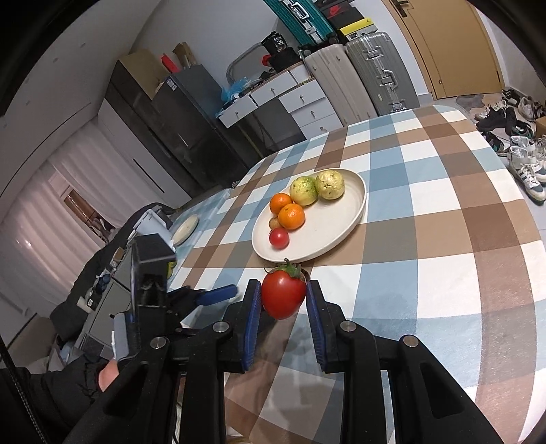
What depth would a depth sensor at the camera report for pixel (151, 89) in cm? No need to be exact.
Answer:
approx. 192 cm
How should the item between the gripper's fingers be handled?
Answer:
Hold it gently so that its soft skin isn't squashed or split.
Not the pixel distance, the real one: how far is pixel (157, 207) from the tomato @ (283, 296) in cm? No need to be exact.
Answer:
approx. 222 cm
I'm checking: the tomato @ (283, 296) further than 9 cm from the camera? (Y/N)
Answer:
Y
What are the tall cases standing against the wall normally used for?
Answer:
Carrying clothes and belongings when travelling.
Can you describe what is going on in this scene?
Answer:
A dark gripper is holding a round red tomato by its sides above a table with a checked covering. Behind it is a white plate with several pieces of produce, including orange and green ones. Farther back in the room are suitcases, white drawers, a door and shoes on the floor.
